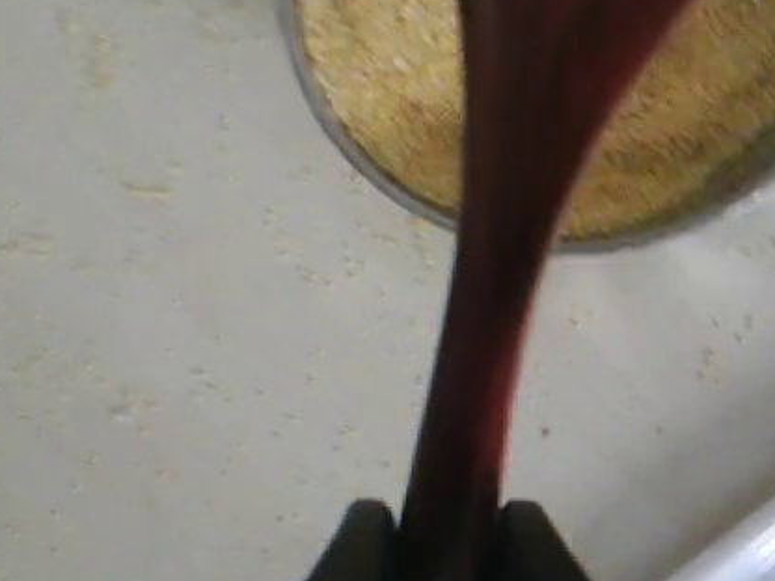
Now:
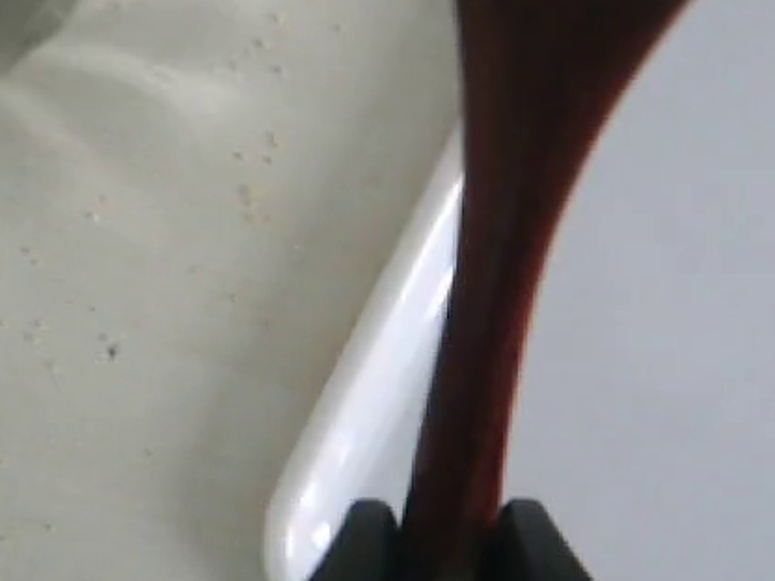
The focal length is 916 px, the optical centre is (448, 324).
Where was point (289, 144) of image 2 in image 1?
[762, 332]
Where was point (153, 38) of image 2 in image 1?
hidden
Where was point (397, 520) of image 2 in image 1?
on the gripper
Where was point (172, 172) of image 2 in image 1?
[655, 313]
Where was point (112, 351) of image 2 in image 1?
[545, 431]
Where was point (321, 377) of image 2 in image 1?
[705, 523]
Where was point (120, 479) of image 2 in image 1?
hidden
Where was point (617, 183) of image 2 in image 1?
out of view
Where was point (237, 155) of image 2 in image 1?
[715, 323]
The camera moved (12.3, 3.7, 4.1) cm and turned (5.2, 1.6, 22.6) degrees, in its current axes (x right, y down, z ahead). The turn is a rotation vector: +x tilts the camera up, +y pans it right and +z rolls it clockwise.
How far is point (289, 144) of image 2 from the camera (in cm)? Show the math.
Same point in image 1: (762, 332)
Lens distortion: small
Corrected for the turn = (762, 332) rotated by (-5.2, -1.6, -22.6) degrees = (729, 297)
Shift in x = 729 - 289 = 440 px
Pixels from centre = 729 - 448 = 281 px
Depth = (focal length · move right - pixels from centre · move ahead) / shift = (916 · 12.3 - 281 · 4.1) / 440 = (11266.8 - 1152.1) / 440 = 10114.7 / 440 = 23.0 cm
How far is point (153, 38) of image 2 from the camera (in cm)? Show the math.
Same point in image 1: hidden, so can't triangulate
Estimated depth ≈ 23.3 cm
